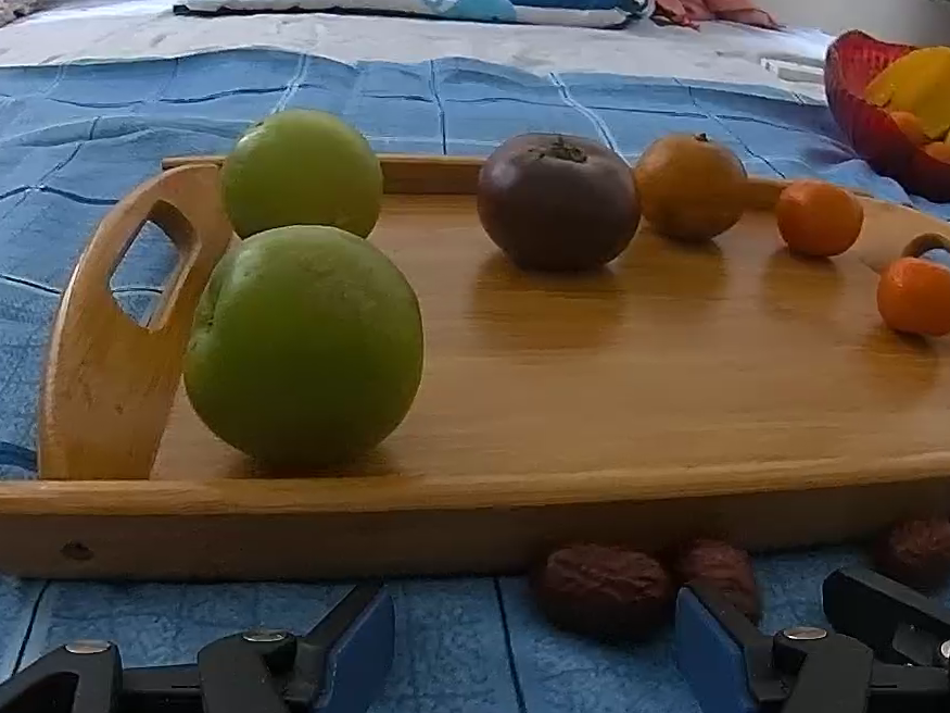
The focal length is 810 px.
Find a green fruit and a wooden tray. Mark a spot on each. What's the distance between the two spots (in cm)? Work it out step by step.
Green fruit: pixel (306, 346), depth ≈ 17.5 cm
Wooden tray: pixel (735, 389), depth ≈ 26.0 cm
Gap across the image ≈ 11.6 cm
Depth gap = 26.0 − 17.5 = 8.5 cm
Total distance = √(gap across the image² + depth gap²) = √(11.6² + 8.5²) = 14.4 cm
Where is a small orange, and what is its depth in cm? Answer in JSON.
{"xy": [922, 296], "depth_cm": 29.3}
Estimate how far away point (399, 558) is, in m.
0.175
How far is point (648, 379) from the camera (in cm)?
25.7
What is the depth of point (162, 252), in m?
0.297
